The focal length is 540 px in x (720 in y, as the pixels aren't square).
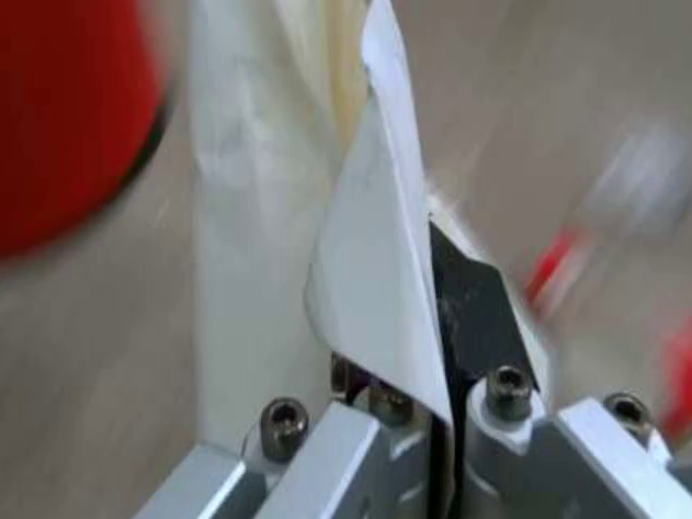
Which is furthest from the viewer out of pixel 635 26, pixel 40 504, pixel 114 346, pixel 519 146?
pixel 635 26

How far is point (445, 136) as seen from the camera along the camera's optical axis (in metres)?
0.603

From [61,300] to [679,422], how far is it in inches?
18.51

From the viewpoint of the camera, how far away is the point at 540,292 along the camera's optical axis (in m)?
0.424

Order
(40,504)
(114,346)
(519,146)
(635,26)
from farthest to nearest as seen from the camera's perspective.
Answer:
(635,26), (519,146), (114,346), (40,504)

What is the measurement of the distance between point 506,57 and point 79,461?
2.105 ft

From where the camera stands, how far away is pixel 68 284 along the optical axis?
1.426 ft

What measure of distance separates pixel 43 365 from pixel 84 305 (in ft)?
0.158

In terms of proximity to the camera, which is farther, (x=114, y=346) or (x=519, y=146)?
(x=519, y=146)

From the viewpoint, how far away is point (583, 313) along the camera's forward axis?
0.395m

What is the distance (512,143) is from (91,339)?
0.454 meters

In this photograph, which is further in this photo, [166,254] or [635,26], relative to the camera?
[635,26]

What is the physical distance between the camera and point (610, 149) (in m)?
0.614

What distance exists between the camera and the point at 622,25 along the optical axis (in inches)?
33.36

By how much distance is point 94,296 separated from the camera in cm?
42.8

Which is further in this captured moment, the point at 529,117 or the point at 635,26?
the point at 635,26

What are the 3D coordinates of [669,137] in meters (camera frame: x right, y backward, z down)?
(0.401, -0.641, -0.113)

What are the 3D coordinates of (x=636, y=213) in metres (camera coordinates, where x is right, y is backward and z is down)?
(0.299, -0.534, -0.036)

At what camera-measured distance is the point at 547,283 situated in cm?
41.8

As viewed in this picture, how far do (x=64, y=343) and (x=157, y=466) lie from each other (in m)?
0.114

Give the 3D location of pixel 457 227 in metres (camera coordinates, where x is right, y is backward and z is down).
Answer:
(0.107, -0.507, -0.023)

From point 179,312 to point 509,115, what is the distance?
16.82 inches

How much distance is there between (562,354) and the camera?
402 millimetres
